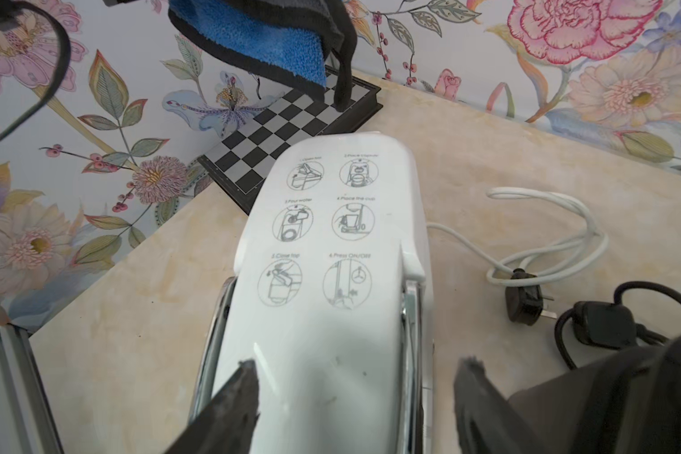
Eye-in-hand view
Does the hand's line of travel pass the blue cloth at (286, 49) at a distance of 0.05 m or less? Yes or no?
no
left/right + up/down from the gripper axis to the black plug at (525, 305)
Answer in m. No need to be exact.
You'd move 0.17 m right and 0.13 m down.
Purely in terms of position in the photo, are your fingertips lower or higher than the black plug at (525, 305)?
The fingertips are lower in the photo.
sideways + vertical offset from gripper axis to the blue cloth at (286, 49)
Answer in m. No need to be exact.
It's 0.04 m left and 0.09 m up.
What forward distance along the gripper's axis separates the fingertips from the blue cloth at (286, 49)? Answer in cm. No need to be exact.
About 11 cm along the axis.
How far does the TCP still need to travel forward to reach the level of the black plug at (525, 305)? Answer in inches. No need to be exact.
Approximately 7 in.
